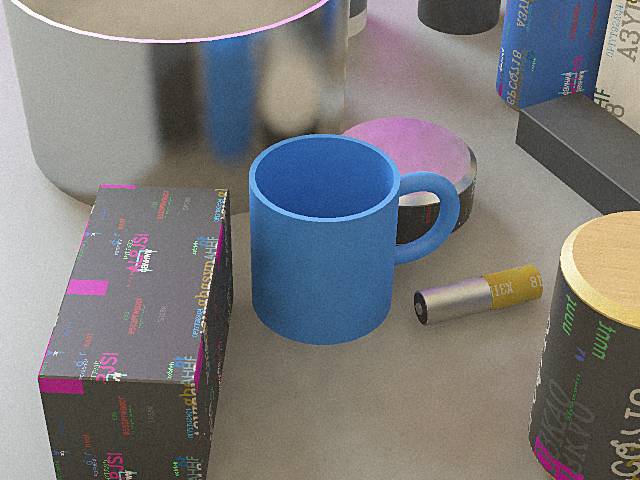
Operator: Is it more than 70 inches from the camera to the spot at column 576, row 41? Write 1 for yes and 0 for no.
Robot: 0
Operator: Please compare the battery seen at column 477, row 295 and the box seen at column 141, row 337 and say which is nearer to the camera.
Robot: Pretty sure it's the box.
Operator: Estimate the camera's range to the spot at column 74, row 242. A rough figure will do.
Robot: It's about 25 inches away.
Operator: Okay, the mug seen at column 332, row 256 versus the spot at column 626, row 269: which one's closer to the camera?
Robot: It looks like the spot at column 626, row 269 is nearer.
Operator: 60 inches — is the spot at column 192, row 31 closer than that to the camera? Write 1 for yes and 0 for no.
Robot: 1
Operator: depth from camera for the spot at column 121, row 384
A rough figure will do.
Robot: I'd say 18 inches.
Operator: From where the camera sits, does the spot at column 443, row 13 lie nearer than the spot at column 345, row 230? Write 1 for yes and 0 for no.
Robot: 0
